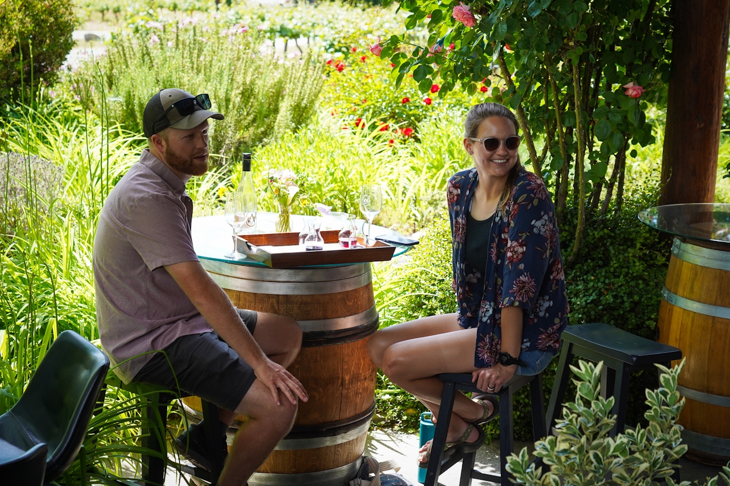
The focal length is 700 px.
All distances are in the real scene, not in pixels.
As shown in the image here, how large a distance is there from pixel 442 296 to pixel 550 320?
44.0 inches

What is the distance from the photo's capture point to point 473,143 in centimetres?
257

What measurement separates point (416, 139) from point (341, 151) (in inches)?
61.8

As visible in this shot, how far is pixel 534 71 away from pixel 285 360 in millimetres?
1833

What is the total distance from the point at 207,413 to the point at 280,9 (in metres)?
15.1

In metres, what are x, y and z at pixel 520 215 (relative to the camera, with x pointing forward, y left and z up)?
(2.38, -0.53, 0.09)

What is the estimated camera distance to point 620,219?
3517 millimetres

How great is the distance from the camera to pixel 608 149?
3.18 metres

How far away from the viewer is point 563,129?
360 cm

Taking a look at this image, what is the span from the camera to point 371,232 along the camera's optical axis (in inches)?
117

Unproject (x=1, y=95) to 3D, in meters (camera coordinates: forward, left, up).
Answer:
(6.02, 3.14, 1.27)

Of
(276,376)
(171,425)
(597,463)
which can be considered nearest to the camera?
(597,463)

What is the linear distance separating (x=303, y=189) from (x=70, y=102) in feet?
12.2

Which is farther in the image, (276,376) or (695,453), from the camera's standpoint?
(695,453)

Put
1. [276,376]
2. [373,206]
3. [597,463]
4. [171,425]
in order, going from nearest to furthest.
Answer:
[597,463], [276,376], [373,206], [171,425]

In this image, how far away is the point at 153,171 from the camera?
233 cm

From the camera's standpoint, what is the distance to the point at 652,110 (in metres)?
8.06

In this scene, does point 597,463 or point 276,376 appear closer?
point 597,463

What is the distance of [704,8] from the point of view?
11.1 ft

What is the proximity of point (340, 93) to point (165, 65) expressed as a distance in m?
2.06

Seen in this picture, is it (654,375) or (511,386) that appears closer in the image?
(511,386)

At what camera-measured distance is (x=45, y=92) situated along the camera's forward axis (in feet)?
21.9

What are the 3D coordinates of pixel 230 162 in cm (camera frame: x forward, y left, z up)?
(613, 118, 71)
